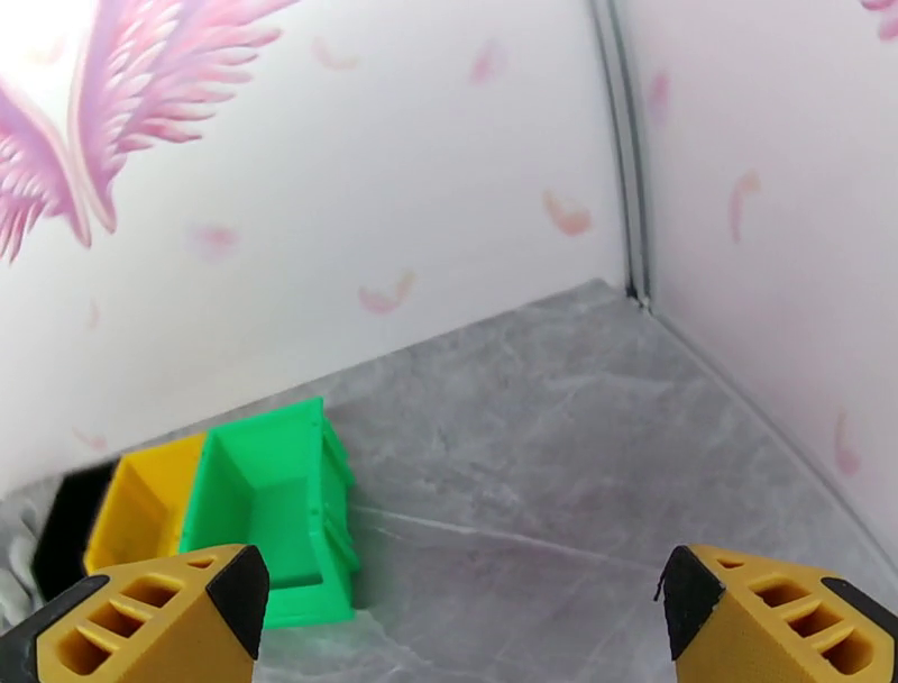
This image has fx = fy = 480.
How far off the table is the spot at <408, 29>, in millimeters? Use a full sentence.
Measured up from the table, the spot at <408, 29> is at 342 mm.
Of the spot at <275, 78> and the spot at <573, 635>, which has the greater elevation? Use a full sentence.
Of the spot at <275, 78> and the spot at <573, 635>, the spot at <275, 78> is higher.
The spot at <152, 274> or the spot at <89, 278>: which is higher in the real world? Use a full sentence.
Of the spot at <152, 274> and the spot at <89, 278>, the spot at <89, 278> is higher.
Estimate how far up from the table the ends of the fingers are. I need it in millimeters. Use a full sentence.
The fingertips are 210 mm off the table.
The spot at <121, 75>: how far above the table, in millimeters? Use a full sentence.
The spot at <121, 75> is 422 mm above the table.
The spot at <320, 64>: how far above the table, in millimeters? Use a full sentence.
The spot at <320, 64> is 332 mm above the table.
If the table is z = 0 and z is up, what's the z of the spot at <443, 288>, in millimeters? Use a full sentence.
Measured up from the table, the spot at <443, 288> is at 54 mm.
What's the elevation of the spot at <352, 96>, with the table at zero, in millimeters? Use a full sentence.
Measured up from the table, the spot at <352, 96> is at 289 mm.
